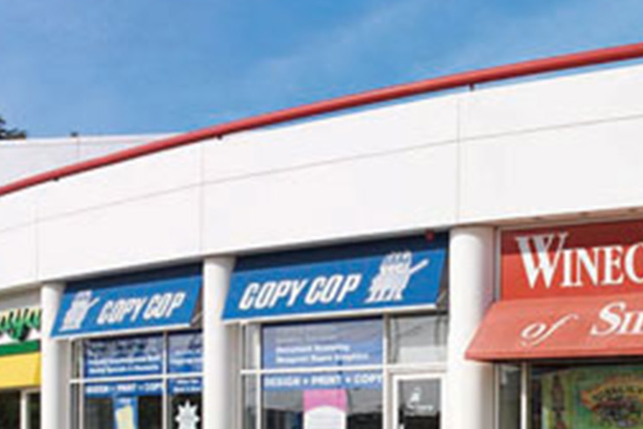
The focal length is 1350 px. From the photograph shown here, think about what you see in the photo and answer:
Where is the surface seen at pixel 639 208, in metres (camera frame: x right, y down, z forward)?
(4.10, -0.08, 17.18)

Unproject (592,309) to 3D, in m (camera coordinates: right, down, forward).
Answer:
(3.56, 1.25, 17.50)

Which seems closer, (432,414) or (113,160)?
(432,414)

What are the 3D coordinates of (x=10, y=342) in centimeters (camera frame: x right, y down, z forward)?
(-642, 266, 2861)

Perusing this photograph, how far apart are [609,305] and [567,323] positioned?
60cm

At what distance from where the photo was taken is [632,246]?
17592 millimetres

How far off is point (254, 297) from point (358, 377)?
2.40 metres

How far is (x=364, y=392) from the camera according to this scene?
20357 millimetres

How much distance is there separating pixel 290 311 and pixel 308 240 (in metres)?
1.17

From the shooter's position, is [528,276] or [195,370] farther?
[195,370]

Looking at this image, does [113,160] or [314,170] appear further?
[113,160]

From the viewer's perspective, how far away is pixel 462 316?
18.7 metres

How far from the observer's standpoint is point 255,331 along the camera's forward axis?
2216cm

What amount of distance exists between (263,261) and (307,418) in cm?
267

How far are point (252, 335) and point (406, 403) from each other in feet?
11.2

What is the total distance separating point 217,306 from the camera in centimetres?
2235

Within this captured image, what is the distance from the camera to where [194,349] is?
76.6 ft

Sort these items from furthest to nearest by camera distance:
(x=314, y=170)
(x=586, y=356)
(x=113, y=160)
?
1. (x=113, y=160)
2. (x=314, y=170)
3. (x=586, y=356)

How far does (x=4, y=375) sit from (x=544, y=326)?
1416cm

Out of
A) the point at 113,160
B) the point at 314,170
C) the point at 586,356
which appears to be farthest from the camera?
the point at 113,160

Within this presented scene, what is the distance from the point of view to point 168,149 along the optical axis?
2373 centimetres

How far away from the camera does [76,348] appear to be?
2638 centimetres

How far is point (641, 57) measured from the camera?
17.3 m
